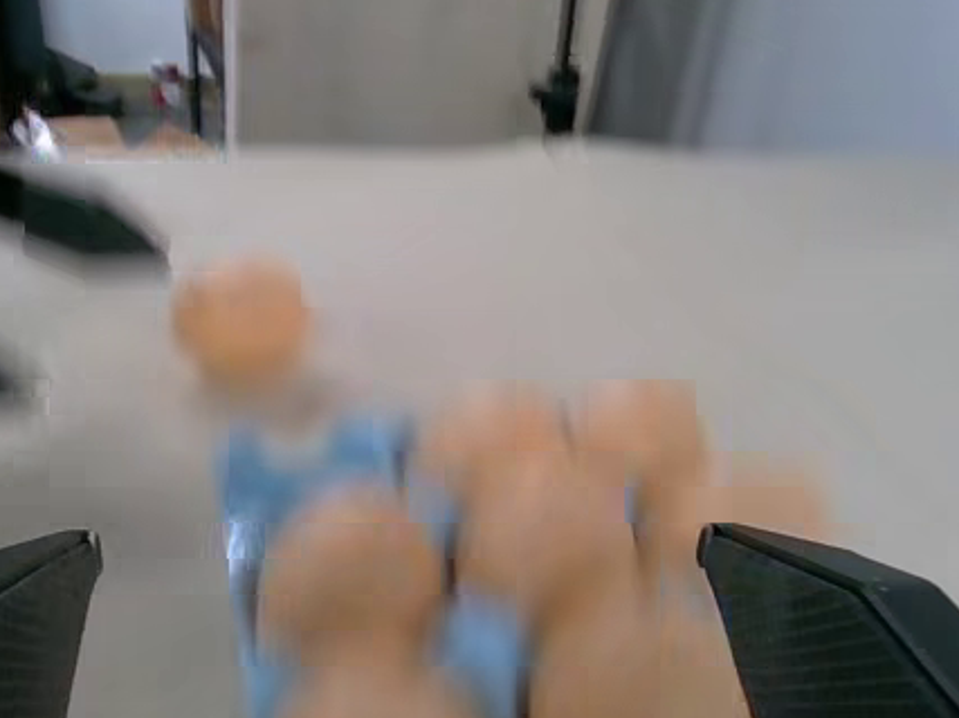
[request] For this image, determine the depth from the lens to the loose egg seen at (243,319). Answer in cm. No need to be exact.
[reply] about 32 centimeters
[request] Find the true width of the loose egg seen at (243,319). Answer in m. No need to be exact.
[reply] about 0.05 meters
